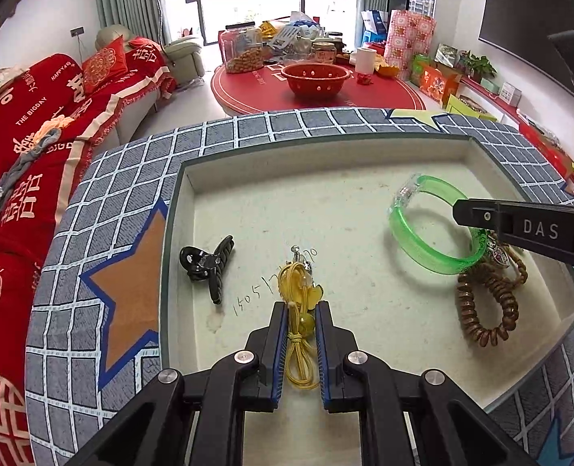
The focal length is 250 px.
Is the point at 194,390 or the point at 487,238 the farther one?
the point at 487,238

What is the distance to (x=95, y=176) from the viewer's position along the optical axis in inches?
9.80

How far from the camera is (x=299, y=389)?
110mm

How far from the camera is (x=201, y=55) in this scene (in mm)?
1731

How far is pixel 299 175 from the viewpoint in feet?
0.670

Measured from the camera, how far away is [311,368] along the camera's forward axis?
10.6 centimetres

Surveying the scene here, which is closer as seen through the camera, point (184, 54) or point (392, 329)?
point (392, 329)

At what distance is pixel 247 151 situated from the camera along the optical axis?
0.608 feet

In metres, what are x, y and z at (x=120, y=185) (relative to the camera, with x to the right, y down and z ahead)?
(-0.188, -0.056, 0.233)

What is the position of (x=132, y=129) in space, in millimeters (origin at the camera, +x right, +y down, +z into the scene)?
(-925, -626, 1191)

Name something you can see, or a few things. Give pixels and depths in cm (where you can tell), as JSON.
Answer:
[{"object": "yellow cord charm", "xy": [299, 288]}, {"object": "tray", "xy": [259, 162], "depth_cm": 19.2}]

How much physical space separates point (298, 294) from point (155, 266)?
0.366ft

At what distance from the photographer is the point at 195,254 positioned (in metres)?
0.142

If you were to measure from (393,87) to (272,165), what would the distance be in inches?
28.87

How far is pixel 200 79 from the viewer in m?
1.961

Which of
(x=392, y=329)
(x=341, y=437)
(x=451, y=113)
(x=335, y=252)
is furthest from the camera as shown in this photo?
(x=451, y=113)

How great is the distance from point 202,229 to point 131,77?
1662 millimetres

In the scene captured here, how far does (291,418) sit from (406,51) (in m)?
2.630
